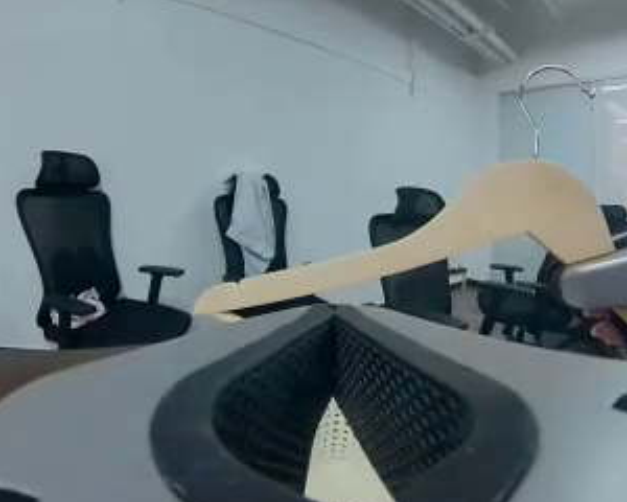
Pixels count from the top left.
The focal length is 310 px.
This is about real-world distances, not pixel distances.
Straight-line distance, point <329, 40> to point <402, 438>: two hundred fifty-two centimetres.
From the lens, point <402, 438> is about nine centimetres away.
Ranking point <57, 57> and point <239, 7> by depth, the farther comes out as point <239, 7>.
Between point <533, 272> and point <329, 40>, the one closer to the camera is point <329, 40>.
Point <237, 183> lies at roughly one hundred seventy-seven centimetres from the camera.
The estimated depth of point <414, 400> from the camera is eight centimetres.
